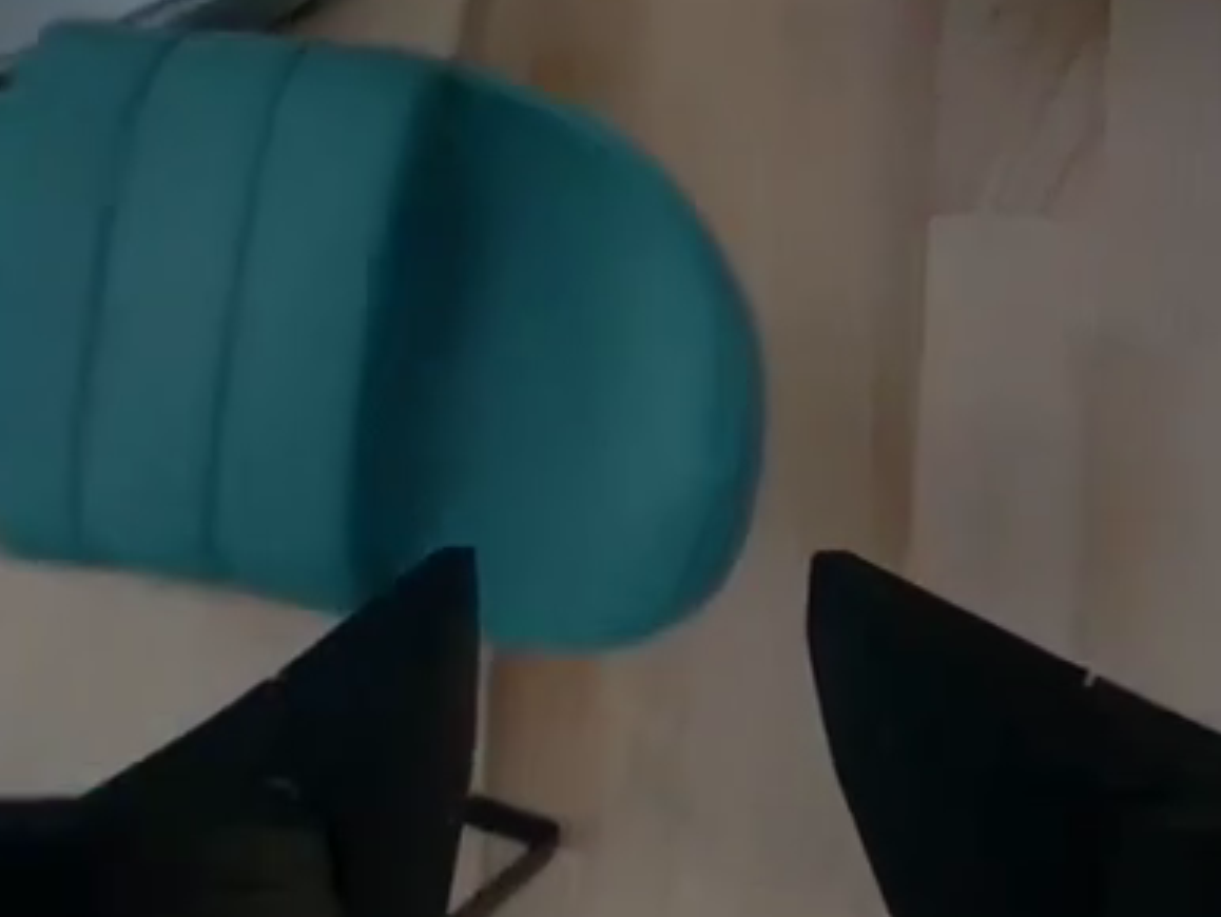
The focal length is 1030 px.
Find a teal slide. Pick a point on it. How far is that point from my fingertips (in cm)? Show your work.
Where the fingertips would meet: at (646, 609), depth ≈ 11.0 cm
Teal slide: at (286, 305), depth ≈ 16.4 cm
Forward = object depth - fingertip depth = 16.4 - 11.0 = 5.4 cm
Right of the fingertips ≈ -5.3 cm
Down from the fingertips ≈ -3.9 cm
Total distance = sqrt(forward^2 + right^2 + down^2) = sqrt(5.4^2 + (-5.3)^2 + (-3.9)^2) = 8.5 cm
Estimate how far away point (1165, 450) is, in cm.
28.8
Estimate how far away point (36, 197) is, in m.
0.170
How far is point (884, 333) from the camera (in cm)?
31.7
